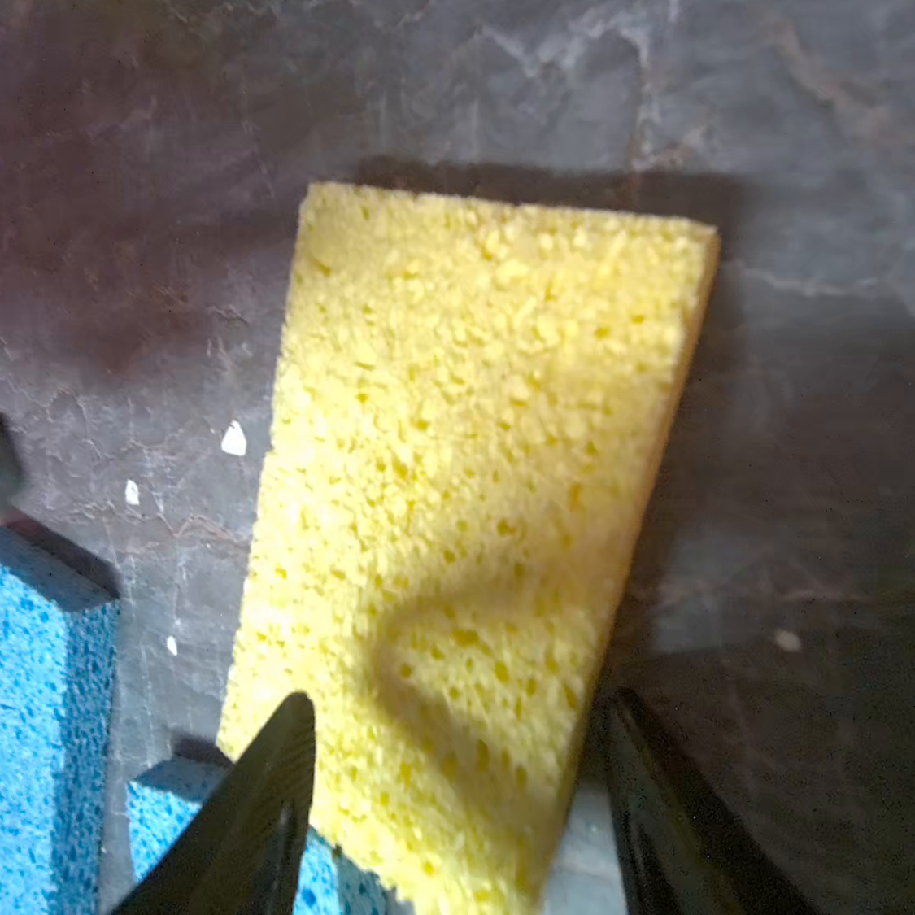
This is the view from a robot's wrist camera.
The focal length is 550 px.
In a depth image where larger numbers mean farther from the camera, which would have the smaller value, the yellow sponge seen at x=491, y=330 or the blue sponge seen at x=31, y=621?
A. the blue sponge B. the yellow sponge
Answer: B. the yellow sponge
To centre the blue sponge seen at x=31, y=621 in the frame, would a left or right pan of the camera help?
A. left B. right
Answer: A. left
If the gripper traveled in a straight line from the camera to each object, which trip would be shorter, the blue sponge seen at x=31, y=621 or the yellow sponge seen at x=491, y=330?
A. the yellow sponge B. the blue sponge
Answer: A. the yellow sponge
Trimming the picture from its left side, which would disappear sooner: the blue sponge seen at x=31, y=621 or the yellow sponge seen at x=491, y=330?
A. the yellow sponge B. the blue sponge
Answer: B. the blue sponge
